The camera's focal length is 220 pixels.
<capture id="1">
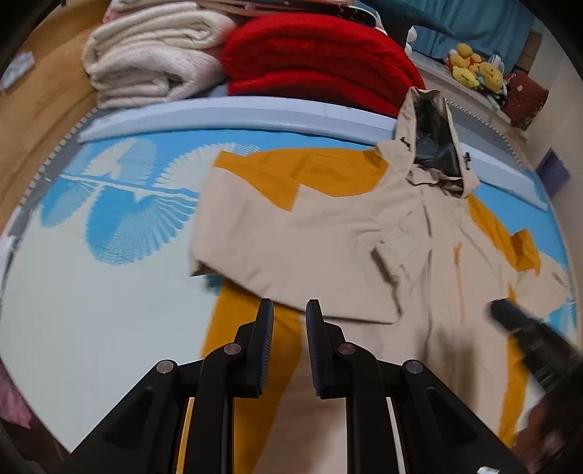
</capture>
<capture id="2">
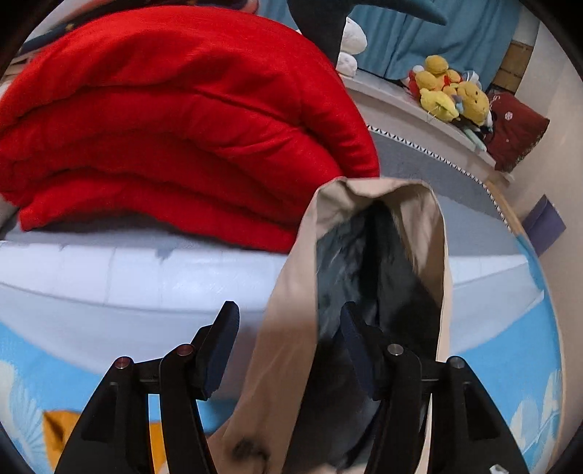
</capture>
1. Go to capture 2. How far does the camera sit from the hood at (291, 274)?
Around 6.8 inches.
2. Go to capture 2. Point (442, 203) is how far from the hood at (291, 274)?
Around 19.7 inches.
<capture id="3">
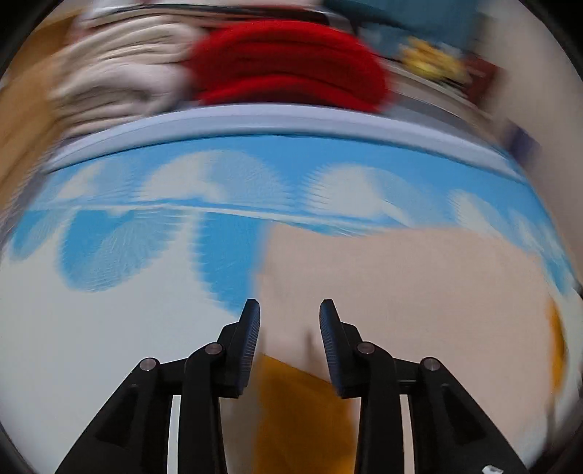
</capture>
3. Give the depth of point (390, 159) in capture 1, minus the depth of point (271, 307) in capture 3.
6.0 inches.
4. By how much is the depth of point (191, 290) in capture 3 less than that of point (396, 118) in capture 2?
13.6 inches.
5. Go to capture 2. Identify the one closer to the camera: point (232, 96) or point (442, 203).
Point (232, 96).
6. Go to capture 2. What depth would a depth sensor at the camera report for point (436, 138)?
Around 23.7 inches.
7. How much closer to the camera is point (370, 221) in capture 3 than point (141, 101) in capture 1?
6.6 inches.
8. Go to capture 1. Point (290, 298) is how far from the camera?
Around 10.0 inches.
